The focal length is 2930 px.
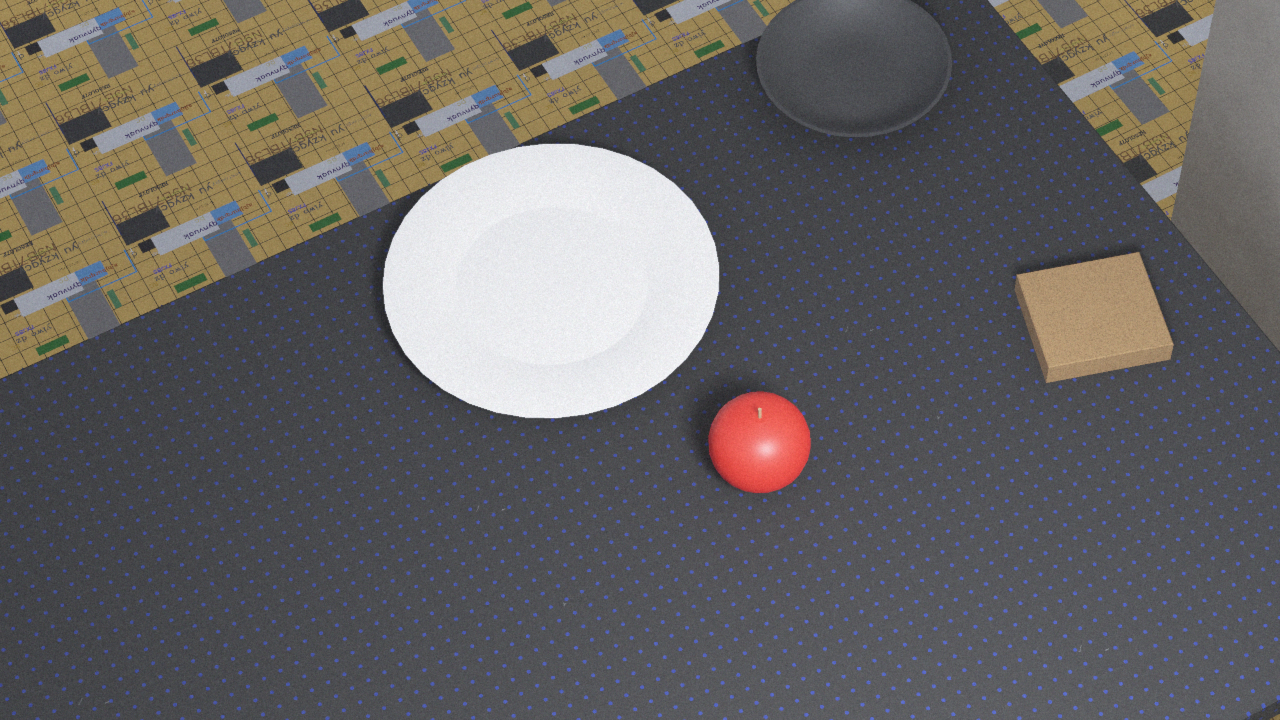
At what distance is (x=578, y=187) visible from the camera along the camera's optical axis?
2267 millimetres

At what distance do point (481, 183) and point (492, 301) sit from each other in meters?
0.107

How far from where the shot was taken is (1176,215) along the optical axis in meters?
2.970

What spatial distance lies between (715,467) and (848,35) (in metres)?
0.434

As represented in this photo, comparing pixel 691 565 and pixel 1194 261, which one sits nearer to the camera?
pixel 691 565

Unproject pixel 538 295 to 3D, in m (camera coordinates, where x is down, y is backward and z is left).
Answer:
(-0.049, -2.217, 0.077)

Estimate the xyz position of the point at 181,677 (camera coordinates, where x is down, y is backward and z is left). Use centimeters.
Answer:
(22.2, -204.9, 32.0)

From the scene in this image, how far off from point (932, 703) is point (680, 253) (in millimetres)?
415

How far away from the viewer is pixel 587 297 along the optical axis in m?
2.215

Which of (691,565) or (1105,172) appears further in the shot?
(1105,172)

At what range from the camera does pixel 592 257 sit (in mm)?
2236

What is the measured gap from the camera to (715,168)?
2.285m

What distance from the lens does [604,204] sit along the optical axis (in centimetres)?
226.0

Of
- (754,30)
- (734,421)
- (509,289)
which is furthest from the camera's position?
(754,30)

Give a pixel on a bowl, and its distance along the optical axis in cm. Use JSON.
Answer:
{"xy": [854, 64], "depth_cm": 233.4}

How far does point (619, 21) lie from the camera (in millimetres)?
3429

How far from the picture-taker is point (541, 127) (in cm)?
334.5

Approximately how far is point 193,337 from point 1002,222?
62.2cm
